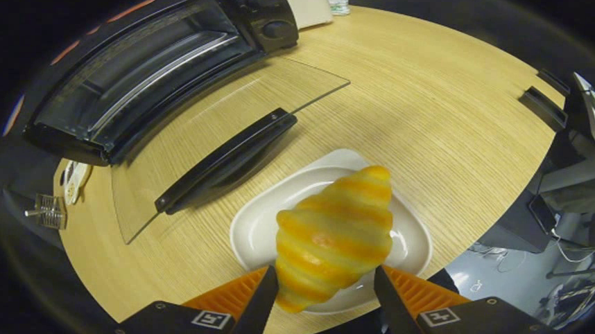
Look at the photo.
From the lens, the spot at pixel (x=346, y=299) is about 14.3 cm away.
Seen from the camera, the spot at pixel (x=231, y=44) lies at a depth of 24.9 cm.
Comparing the spot at pixel (x=288, y=199) with the spot at pixel (x=348, y=294), the object at greater depth is the spot at pixel (x=288, y=199).
The spot at pixel (x=267, y=259) lies at roughly 17.6 cm from the camera.
Measured from the camera, the spot at pixel (x=350, y=147) is 19.9 cm away.
The spot at pixel (x=270, y=243) appears at a camera distance of 18.3 cm.
